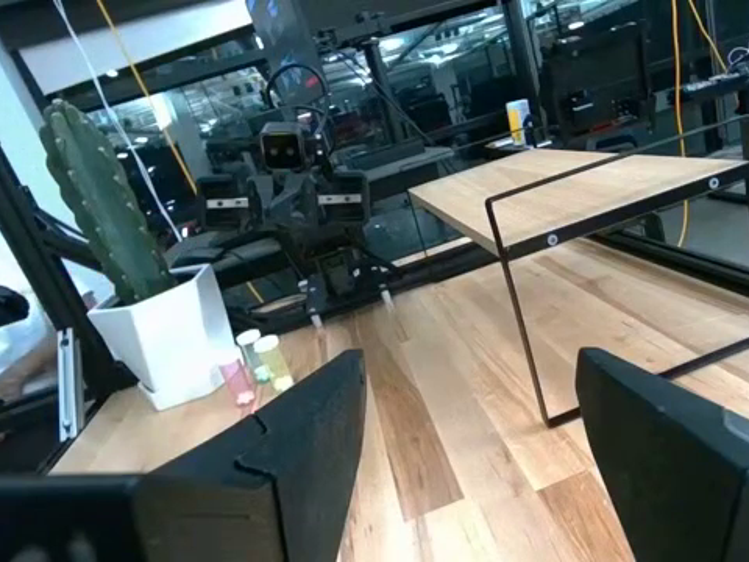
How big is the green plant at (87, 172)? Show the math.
Real span ≈ 22.2 cm
Endpoints: (54, 102), (147, 298)
Span in the image = √((147 − 54)² + (298 − 102)²) = 217 px
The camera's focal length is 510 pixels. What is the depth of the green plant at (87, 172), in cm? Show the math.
Distance = focal length × real span ÷ span in the image = 510 × 22.2 ÷ 217 = 52.2 cm
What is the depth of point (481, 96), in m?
3.508
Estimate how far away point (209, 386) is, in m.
0.611
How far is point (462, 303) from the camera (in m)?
0.648
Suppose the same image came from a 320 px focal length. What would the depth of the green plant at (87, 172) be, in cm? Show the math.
Distance = focal length × real span ÷ span in the image = 320 × 22.2 ÷ 217 = 32.7 cm
